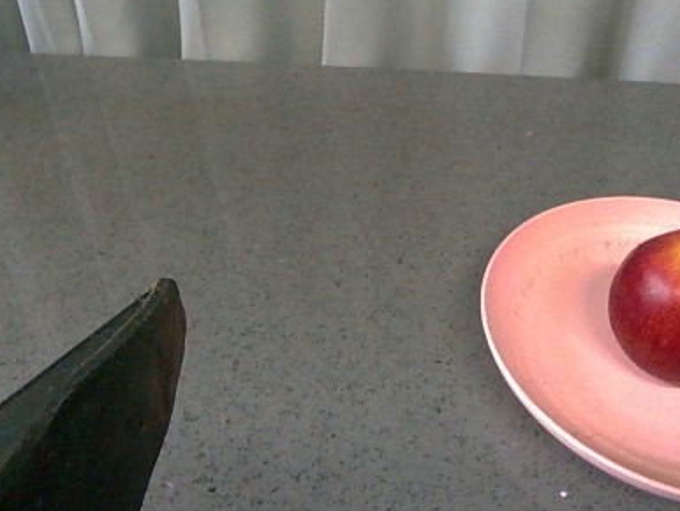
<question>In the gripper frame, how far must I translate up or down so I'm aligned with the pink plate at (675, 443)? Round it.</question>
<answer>Approximately 23 cm down.</answer>
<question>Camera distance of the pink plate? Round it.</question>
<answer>It's 35 cm away.</answer>
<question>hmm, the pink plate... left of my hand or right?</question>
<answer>Right, that's it.</answer>
